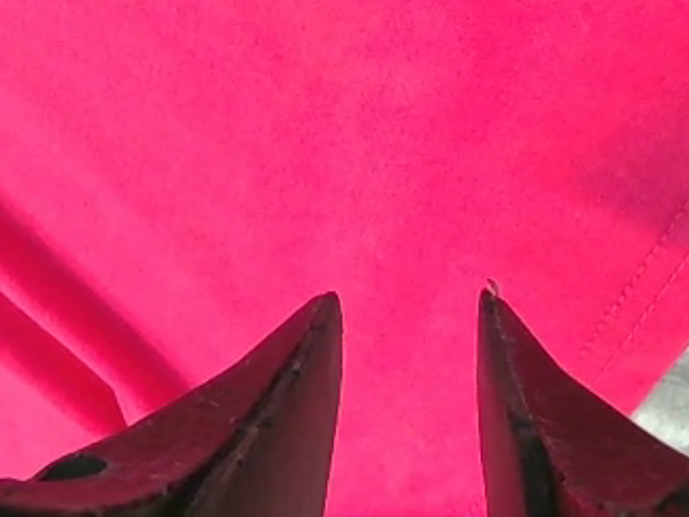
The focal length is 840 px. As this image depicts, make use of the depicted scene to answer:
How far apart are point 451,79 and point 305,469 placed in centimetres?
8.6

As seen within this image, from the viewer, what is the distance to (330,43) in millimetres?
174

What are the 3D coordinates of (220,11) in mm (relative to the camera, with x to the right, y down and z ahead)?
(-26, -52, 178)

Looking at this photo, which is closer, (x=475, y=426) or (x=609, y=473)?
(x=609, y=473)

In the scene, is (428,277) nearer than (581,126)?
No

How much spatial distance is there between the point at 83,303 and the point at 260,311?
5.7 centimetres

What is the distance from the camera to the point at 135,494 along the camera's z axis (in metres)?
0.07

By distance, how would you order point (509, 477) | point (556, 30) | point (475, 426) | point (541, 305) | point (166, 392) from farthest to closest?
point (166, 392) → point (475, 426) → point (541, 305) → point (556, 30) → point (509, 477)

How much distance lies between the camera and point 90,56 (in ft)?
0.65

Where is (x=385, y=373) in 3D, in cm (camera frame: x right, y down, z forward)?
(1.2, 3.1, 22.9)

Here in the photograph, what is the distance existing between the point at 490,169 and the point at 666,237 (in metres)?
0.04

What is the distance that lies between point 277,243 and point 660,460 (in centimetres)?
14.6

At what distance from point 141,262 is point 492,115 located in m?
0.11

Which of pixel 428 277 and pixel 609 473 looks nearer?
pixel 609 473

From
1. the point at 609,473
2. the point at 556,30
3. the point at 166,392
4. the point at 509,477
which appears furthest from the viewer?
the point at 166,392

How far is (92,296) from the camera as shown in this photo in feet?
0.82

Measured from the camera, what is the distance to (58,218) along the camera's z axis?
235mm

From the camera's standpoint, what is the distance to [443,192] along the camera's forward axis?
186 millimetres

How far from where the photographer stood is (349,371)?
23.3 cm

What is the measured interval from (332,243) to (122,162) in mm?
57

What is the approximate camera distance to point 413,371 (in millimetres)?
224

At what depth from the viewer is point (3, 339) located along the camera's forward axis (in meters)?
0.27

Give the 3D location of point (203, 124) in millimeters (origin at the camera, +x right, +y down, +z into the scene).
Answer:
(-33, -31, 199)
